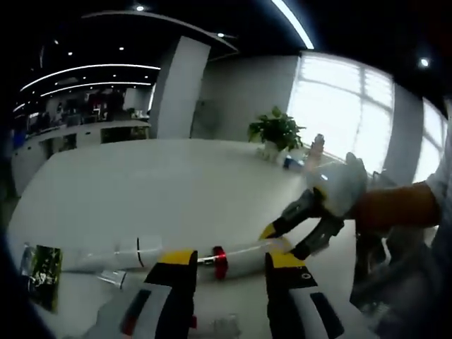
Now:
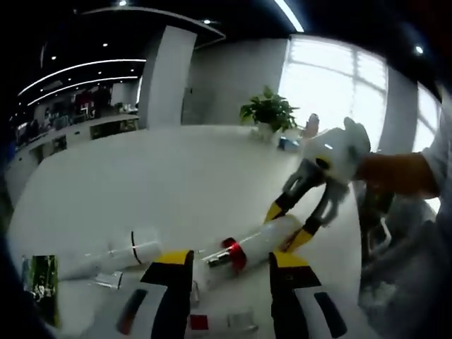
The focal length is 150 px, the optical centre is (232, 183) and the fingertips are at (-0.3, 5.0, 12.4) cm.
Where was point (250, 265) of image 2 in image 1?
[236, 275]
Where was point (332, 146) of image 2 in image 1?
[329, 178]
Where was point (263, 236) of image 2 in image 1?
[252, 252]
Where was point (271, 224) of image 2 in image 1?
[264, 243]
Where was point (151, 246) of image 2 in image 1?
[154, 252]
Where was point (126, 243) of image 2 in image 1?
[132, 246]
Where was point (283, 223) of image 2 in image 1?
[275, 243]
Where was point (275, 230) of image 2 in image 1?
[267, 247]
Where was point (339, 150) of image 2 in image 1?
[335, 183]
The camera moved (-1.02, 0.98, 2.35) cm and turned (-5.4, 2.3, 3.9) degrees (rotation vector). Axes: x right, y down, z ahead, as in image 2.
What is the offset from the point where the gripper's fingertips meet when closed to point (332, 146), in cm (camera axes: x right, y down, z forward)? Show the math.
Match in image 1: (329, 178)
Lens distortion: too large to triangulate
Depth ≈ 13.3 cm
Right of the camera ≈ 10.9 cm
Down from the camera ≈ -4.1 cm
Offset = (right, down, depth) - fingertips = (10.9, -4.1, 13.3) - (-0.3, 5.0, 12.4) = (11.2, -9.1, 0.9) cm
Would closing now pinch that exact spot? no
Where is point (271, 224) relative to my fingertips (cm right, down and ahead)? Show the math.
Match in image 1: (264, 243)
Lens distortion: too large to triangulate
Depth ≈ 19.6 cm
Right of the camera ≈ 5.4 cm
Down from the camera ≈ 5.7 cm
Offset = (right, down, depth) - fingertips = (5.4, 5.7, 19.6) - (-0.3, 5.0, 12.4) = (5.7, 0.7, 7.2) cm
Would closing now pinch that exact spot? no
